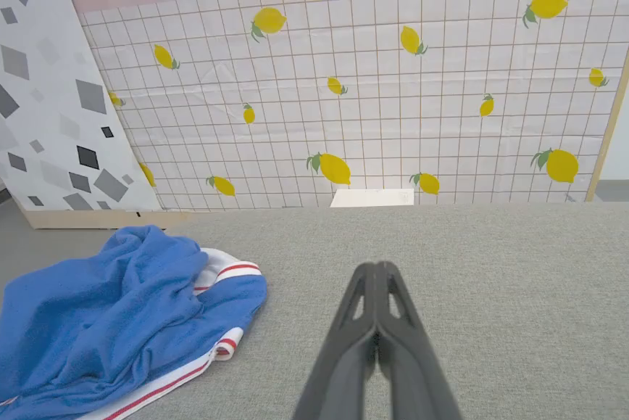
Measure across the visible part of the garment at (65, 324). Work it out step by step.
Physical size ≈ 12.7 cm
Opposite edges: (33, 273), (125, 417)
Apparent size = sqrt((125 - 33)^2 + (417 - 273)^2) = 171 px
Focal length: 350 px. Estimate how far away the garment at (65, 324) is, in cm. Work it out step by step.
Distance from the camera = focal length * physical size / apparent size = 350 * 12.7 / 171 = 26.0 cm
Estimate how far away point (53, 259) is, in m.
1.080
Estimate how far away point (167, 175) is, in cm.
103.1
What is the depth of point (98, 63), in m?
0.854
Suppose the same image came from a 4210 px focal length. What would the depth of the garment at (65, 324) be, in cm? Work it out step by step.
Distance from the camera = focal length * physical size / apparent size = 4210 * 12.7 / 171 = 312.7 cm
